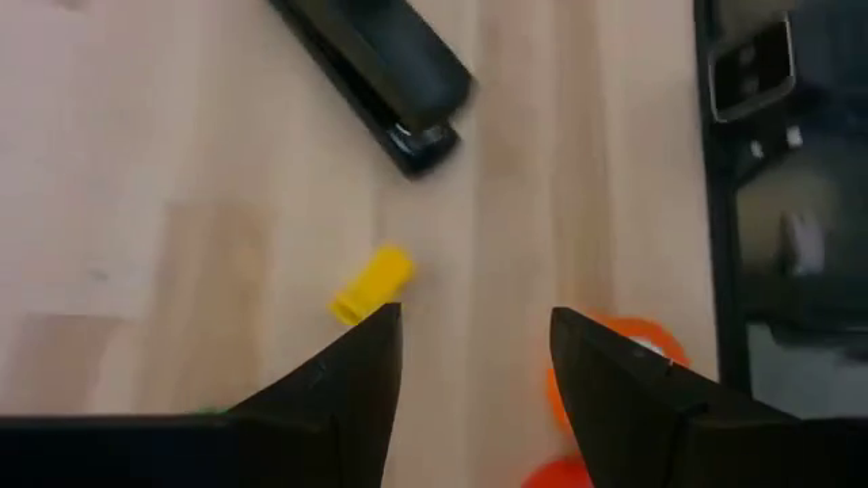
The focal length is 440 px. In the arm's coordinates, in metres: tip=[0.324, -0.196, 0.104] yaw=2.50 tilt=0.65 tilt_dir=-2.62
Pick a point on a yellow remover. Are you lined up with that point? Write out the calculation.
Yellow remover: at (369, 283)
Where the gripper would land if lowered straight down: (403, 338)
Error right in the picture ≈ -0.018 m
Error up in the picture ≈ 0.020 m
Picture right, in the arm's axes = (cos(yaw), sin(yaw)) = (cos(2.50), sin(2.50)) = (-0.801, 0.598)
Picture up, in the arm's axes = (-sin(yaw), cos(yaw)) = (-0.598, -0.801)
Move = error right × picture right + error up × picture up = -0.018 × (-0.801, 0.598) + 0.020 × (-0.598, -0.801) = (0.002, -0.027) m
New position = tip + move = (0.324, -0.196) + (0.002, -0.027) = (0.326, -0.223) m
Distance to move = √(0.002² + (-0.027)²) = 0.027 m
Lined up (within 0.02 m)? 0.027 ≥ 0.02, so no
